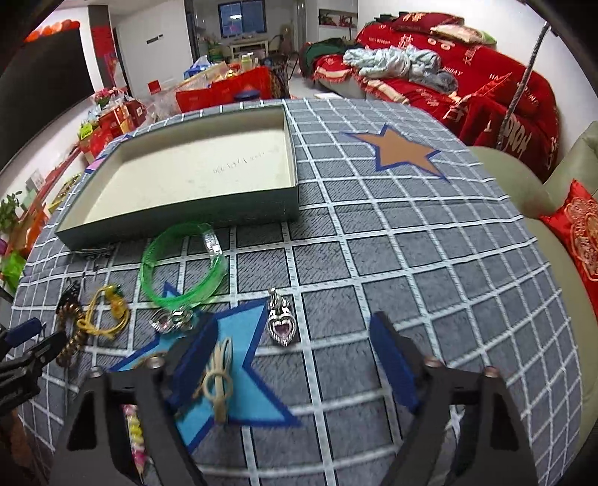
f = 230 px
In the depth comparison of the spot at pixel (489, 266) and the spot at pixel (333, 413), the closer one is the spot at pixel (333, 413).
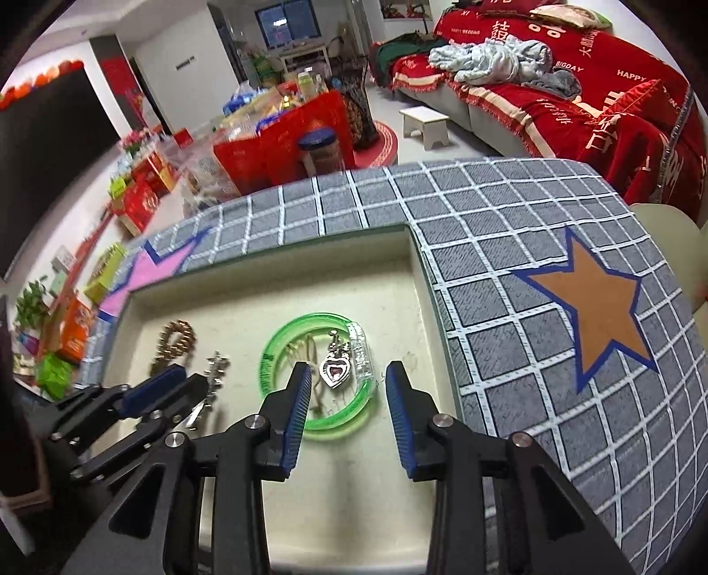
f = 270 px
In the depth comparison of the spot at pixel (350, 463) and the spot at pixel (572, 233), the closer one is the spot at pixel (350, 463).
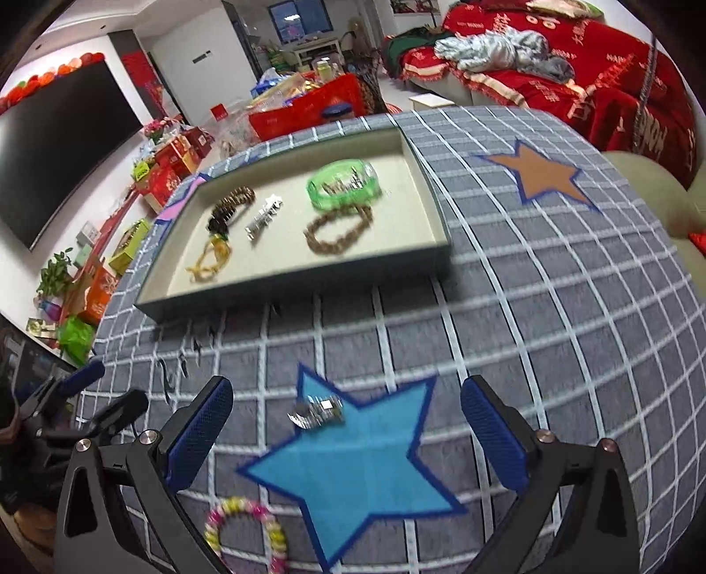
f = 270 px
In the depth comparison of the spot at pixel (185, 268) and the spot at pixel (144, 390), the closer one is the spot at pixel (144, 390).
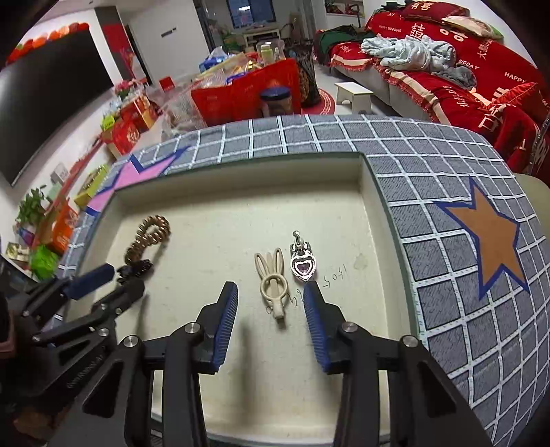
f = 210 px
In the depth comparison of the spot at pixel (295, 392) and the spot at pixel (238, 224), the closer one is the spot at pixel (295, 392).
